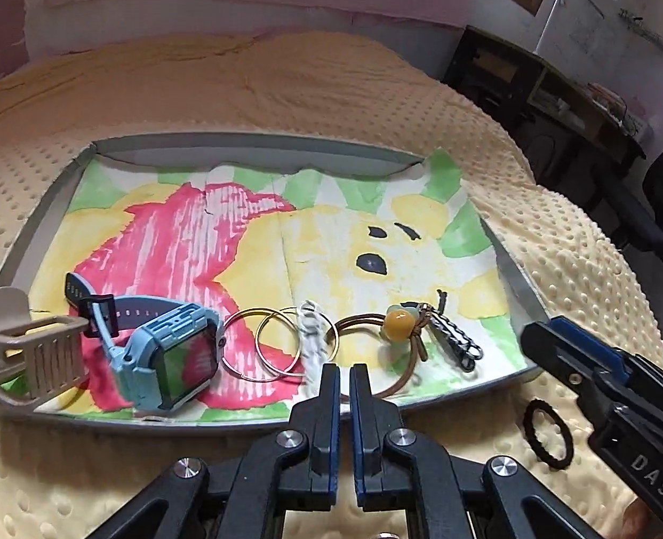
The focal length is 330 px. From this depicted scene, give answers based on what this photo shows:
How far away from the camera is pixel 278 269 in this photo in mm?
205

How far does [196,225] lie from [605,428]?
25.0 cm

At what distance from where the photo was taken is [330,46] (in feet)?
2.104

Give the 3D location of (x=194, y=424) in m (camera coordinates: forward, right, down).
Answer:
(0.100, -0.049, 0.054)

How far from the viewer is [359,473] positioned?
0.224 ft

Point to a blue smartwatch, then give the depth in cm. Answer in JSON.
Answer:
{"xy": [165, 354], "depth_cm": 10.8}

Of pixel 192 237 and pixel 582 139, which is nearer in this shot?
pixel 192 237

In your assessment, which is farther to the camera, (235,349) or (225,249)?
(225,249)

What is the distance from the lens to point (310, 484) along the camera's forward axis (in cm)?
6.5

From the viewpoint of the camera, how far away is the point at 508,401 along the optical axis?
166mm

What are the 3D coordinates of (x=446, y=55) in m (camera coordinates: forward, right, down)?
(0.916, 0.389, -0.752)

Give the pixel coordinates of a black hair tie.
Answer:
[547, 432]

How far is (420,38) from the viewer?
33.78 inches

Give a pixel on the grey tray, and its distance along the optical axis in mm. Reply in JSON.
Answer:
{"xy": [263, 143], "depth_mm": 283}

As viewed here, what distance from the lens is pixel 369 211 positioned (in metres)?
0.275

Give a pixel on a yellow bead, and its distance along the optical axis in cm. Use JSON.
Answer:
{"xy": [398, 325], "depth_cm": 16.7}

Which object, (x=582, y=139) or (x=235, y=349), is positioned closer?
(x=235, y=349)

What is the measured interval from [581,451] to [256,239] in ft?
0.918

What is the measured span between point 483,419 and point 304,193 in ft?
0.700

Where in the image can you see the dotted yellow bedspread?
(2,453)

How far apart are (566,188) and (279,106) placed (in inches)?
68.04

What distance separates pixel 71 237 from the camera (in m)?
0.183

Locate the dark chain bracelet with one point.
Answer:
[453, 338]
